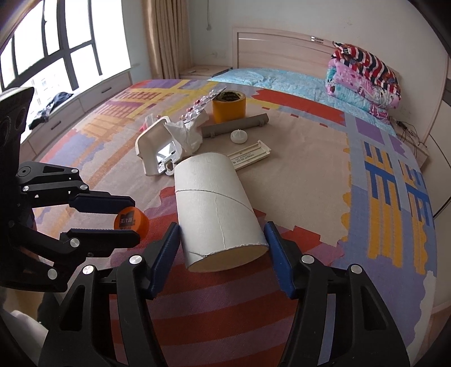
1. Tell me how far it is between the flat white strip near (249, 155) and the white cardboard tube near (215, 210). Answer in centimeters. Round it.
10 cm
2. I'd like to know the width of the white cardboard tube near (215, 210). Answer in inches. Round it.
2 in
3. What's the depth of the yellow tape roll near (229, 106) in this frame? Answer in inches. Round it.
8 in
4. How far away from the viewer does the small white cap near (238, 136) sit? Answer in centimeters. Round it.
21 cm
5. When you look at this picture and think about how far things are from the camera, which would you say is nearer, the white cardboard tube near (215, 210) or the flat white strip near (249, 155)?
the white cardboard tube
